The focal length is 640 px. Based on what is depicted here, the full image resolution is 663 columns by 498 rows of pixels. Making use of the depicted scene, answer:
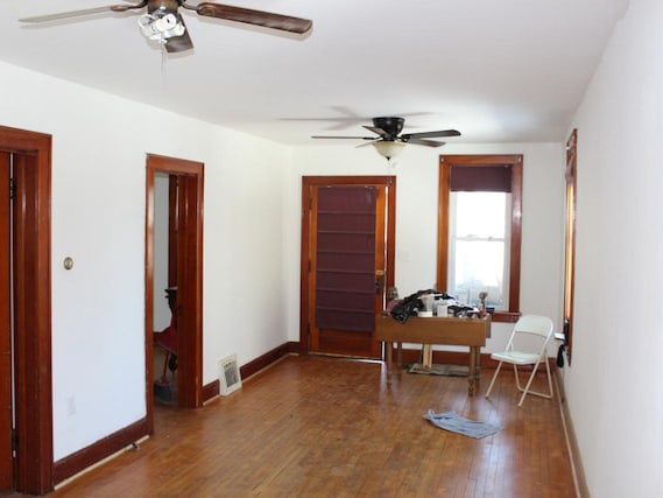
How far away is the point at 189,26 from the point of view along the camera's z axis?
2.92 m

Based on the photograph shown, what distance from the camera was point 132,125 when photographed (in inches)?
185

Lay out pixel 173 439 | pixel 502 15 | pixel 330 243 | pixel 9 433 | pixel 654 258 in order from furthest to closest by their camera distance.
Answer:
1. pixel 330 243
2. pixel 173 439
3. pixel 9 433
4. pixel 502 15
5. pixel 654 258

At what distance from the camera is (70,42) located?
320 cm

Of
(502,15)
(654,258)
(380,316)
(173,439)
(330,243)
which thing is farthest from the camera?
(330,243)

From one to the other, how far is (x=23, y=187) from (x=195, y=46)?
4.78 ft

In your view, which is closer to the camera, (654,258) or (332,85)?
(654,258)

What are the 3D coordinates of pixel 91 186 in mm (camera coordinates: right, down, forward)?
(-1596, -419, 4292)

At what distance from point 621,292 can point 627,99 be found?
0.75 m

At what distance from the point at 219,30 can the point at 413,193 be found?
14.8ft

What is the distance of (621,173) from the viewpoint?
8.34ft

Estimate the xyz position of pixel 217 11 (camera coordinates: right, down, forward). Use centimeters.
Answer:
(-39, -81, 218)

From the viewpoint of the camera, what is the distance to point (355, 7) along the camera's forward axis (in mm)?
2582

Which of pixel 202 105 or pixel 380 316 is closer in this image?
pixel 202 105

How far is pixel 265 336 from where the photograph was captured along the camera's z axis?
7.05 metres

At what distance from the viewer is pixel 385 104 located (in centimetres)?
470

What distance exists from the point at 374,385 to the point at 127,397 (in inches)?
101

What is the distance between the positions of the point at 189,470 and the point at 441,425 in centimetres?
202

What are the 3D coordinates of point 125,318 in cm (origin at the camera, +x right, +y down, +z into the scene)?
(-149, 51, 467)

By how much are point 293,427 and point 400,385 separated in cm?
161

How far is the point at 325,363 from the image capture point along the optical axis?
287 inches

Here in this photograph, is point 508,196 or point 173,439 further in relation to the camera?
point 508,196

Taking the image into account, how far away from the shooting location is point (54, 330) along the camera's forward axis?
13.1ft
